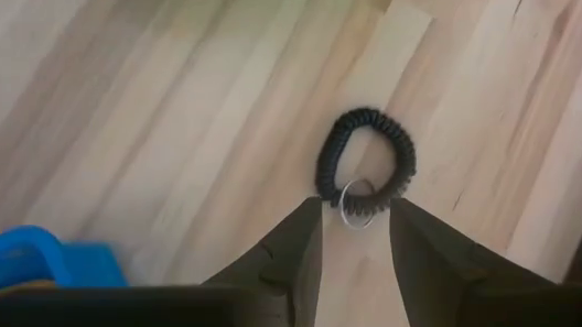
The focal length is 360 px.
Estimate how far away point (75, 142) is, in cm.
15.3
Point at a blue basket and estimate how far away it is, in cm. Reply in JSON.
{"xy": [3, 259], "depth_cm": 10.4}
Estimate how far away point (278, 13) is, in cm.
17.0
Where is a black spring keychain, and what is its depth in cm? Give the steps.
Location: (362, 205)
Edge pixels: (343, 210), (390, 118)
Size in pixels = √((390 - 343)² + (210 - 118)²) = 103 px
Actual size ≈ 5.0 cm
Distance = focal length · actual size / size in pixels = 360 · 5.0 / 103 = 17.5 cm
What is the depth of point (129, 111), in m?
0.16
